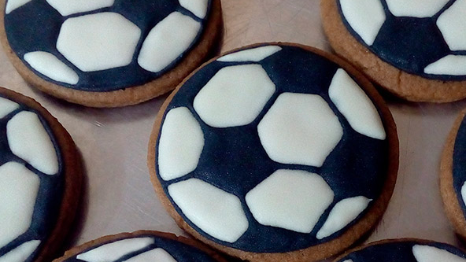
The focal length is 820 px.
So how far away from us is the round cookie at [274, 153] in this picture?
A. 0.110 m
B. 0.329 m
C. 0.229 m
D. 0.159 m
C. 0.229 m
